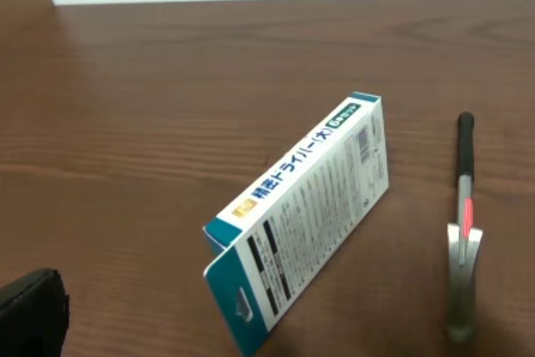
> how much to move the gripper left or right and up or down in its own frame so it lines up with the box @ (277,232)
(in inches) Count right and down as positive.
(-1.0, 3.0)
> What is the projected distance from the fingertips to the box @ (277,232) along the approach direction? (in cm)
11.2
